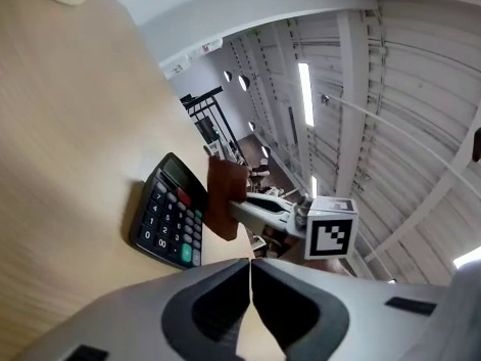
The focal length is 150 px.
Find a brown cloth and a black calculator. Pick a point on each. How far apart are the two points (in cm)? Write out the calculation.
Brown cloth: at (224, 197), depth ≈ 25.2 cm
Black calculator: at (170, 224), depth ≈ 19.0 cm
Gap across the image ≈ 7.3 cm
Depth gap = 25.2 - 19.0 = 6.2 cm
Distance = sqrt(gap across the image^2 + depth gap^2) = sqrt(7.3^2 + 6.2^2) = 9.6 cm
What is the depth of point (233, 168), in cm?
23.9
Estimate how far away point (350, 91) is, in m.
1.760
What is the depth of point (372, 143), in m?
2.258
